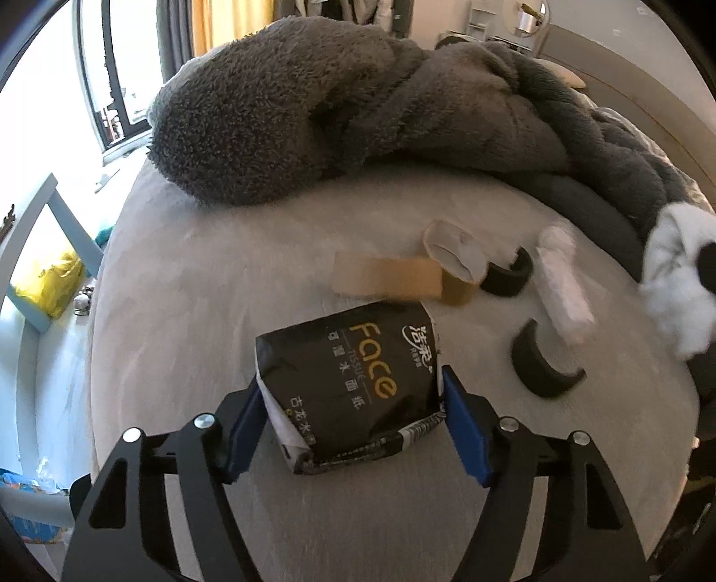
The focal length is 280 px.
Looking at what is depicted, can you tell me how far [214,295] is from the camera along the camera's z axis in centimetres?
13.7

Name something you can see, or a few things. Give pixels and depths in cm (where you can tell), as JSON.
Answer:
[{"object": "thick grey blanket", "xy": [339, 103], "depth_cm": 14.8}, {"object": "white wrapped roll", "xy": [564, 286], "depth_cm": 13.4}, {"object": "grey bed sheet", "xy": [188, 286], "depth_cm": 13.9}, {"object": "cardboard tube", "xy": [454, 264]}]

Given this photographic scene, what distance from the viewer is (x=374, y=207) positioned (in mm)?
201

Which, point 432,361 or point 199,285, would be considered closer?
point 432,361

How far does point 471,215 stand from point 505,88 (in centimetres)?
15.6

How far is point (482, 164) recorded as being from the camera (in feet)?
0.737

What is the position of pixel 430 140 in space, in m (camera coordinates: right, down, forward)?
(0.056, -0.118, 0.178)

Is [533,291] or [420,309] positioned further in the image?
[533,291]

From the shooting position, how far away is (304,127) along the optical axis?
14.4 cm

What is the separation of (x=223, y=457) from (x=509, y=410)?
0.126 m

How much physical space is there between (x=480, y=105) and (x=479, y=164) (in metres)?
0.068

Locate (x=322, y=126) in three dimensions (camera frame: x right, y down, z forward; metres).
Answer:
(-0.023, -0.116, 0.161)

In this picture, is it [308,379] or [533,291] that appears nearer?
[308,379]

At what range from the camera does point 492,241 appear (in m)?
0.195

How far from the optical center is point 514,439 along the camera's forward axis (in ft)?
0.219

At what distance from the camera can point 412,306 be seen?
0.382 feet

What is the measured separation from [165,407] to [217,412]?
47mm

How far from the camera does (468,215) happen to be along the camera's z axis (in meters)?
0.212
